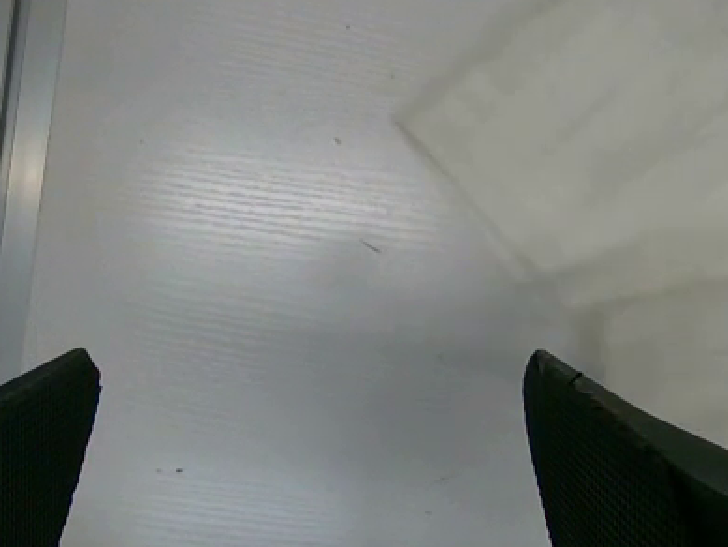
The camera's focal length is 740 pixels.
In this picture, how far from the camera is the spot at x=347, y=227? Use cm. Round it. 38 centimetres
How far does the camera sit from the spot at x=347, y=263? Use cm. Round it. 39 centimetres
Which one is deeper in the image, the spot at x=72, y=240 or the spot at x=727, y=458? The spot at x=72, y=240
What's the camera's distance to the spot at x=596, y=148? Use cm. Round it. 39 centimetres
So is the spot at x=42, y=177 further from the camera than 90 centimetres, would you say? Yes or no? No
